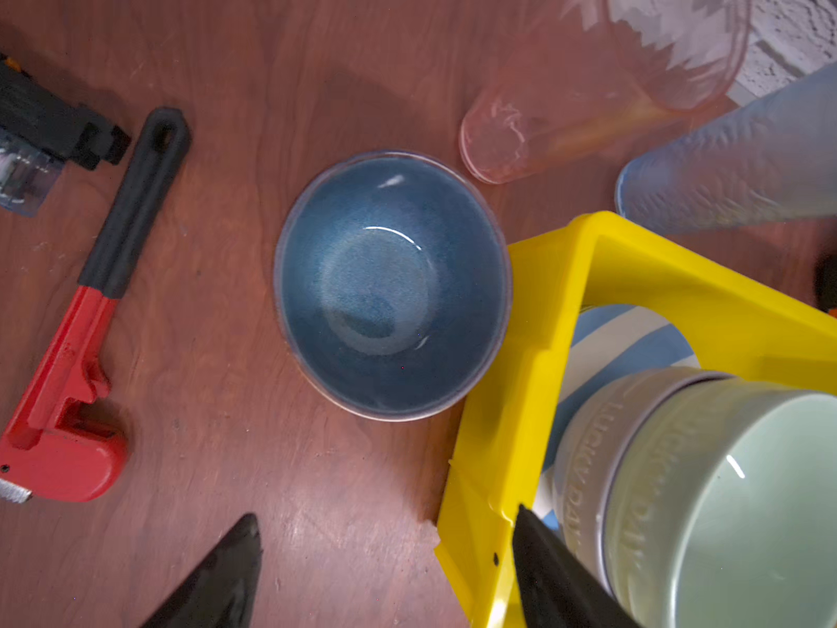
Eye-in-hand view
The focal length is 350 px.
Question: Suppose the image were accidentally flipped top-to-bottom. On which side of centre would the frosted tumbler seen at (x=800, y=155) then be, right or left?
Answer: right

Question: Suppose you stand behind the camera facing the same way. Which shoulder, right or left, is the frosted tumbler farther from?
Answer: left

